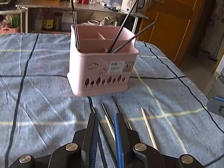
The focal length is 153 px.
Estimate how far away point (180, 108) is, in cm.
37.2
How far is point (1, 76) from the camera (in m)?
0.336
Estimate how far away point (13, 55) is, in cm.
43.0
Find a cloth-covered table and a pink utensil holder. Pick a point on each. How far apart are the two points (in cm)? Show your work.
Cloth-covered table: at (10, 90), depth ≈ 30.7 cm
Pink utensil holder: at (102, 65), depth ≈ 32.7 cm
Difference across the image ≈ 22.4 cm
Depth difference = 32.7 - 30.7 = 2.0 cm
Total distance = √(difference across the image² + depth difference²) = √(22.4² + 2.0²) = 22.5 cm
